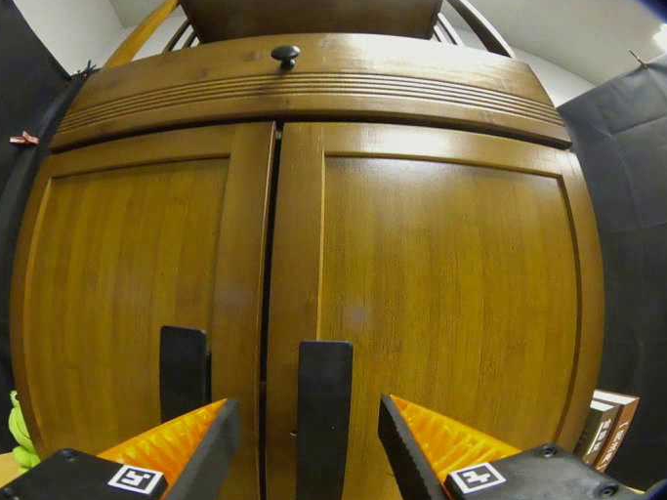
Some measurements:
Question: Quick one: the point at [396, 437] nearer the lens than the point at [154, 355]? (Y/N)
Answer: Y

Question: Estimate the distance from the camera to the point at [157, 292]. Reply in plain English.
Answer: In this image, the depth of the point at [157, 292] is roughly 201 millimetres.

Question: Guess how far the point at [317, 492] is from the lens. Reply in plain English.
Answer: The point at [317, 492] sits 135 millimetres from the camera.

Question: The point at [317, 492] is how far from the point at [157, 292]? Reply in plain English.
Answer: The straight-line distance between the point at [157, 292] and the point at [317, 492] is 191 millimetres.

Question: Find the distance between the point at [154, 355] and the point at [165, 323]. Reply in plain English.
Answer: From the point at [154, 355] to the point at [165, 323] it is 30 millimetres.

